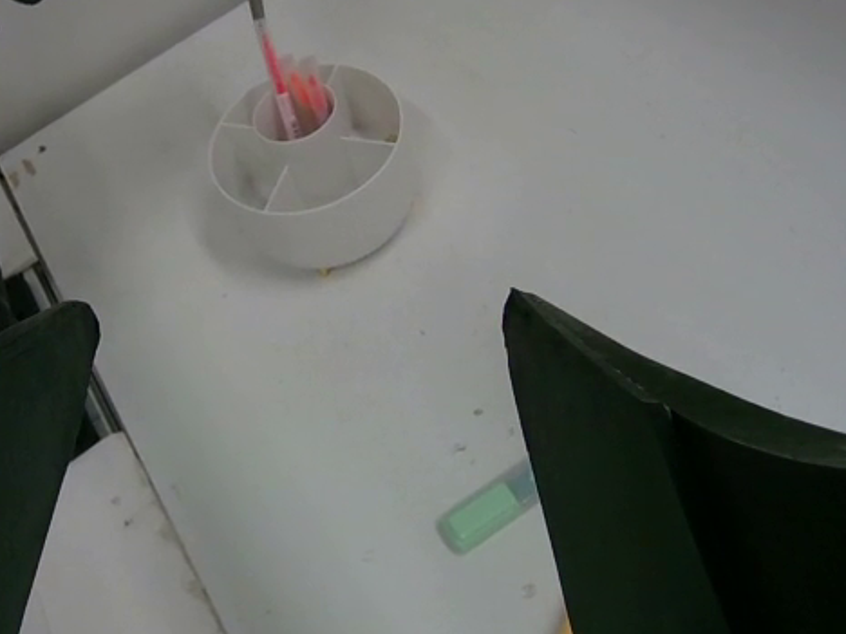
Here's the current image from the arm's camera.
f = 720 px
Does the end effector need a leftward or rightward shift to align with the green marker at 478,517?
To line up with the green marker at 478,517, the gripper must shift right.
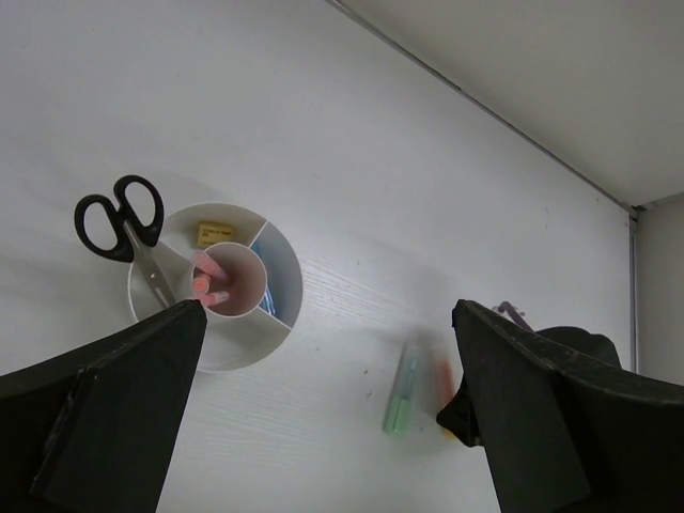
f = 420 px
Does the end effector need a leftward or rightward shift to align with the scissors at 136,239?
To line up with the scissors at 136,239, the gripper must shift left.
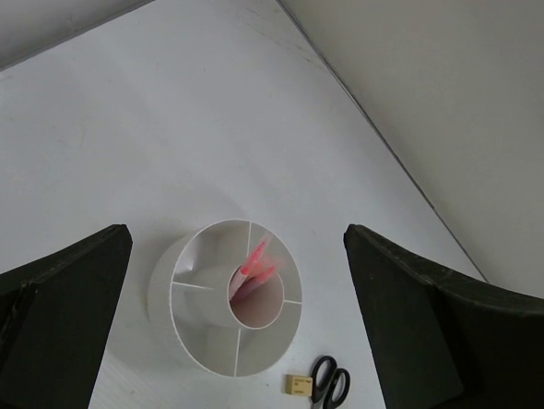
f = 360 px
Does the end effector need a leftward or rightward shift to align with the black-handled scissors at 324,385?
To line up with the black-handled scissors at 324,385, the gripper must shift right.
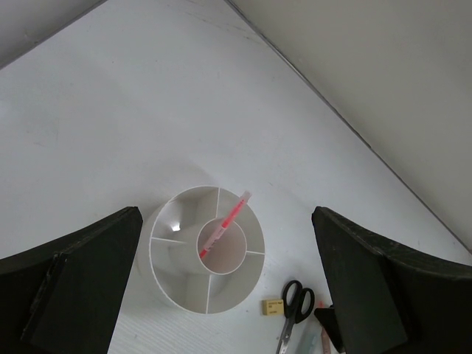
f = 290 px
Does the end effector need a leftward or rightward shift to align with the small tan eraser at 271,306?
To line up with the small tan eraser at 271,306, the gripper must shift right.
